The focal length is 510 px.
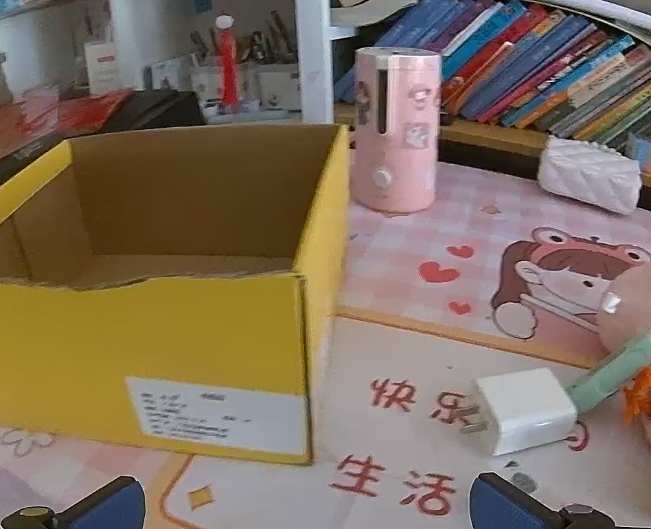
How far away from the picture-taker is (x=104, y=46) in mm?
892

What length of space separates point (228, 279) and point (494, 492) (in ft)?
0.411

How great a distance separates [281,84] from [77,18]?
0.676 metres

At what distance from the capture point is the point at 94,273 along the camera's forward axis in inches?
16.60

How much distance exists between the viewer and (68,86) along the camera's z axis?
1101mm

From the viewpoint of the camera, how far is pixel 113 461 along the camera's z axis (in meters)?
0.251

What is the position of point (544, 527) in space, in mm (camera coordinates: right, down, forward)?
(47, 53, 91)

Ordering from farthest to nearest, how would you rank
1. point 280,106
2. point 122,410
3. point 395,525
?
point 280,106 > point 122,410 > point 395,525

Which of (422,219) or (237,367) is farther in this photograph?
(422,219)

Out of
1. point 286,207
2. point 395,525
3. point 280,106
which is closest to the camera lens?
point 395,525

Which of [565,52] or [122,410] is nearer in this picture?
[122,410]

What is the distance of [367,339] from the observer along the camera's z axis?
1.122 ft

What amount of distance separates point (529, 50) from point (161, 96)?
572 mm

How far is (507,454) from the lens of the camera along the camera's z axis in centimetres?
25.4

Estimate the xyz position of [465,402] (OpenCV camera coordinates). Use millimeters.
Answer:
(84, 80, 290)

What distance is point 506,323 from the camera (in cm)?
35.6

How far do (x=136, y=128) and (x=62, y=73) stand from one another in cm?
64.6

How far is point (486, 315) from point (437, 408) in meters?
0.107

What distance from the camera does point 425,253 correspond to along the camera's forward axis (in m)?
0.445

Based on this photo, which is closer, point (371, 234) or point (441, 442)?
point (441, 442)

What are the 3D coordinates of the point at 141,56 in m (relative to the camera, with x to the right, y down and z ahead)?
(-0.347, -0.418, 0.899)

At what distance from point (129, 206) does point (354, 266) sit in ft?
0.649

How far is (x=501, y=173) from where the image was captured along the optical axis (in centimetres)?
63.1
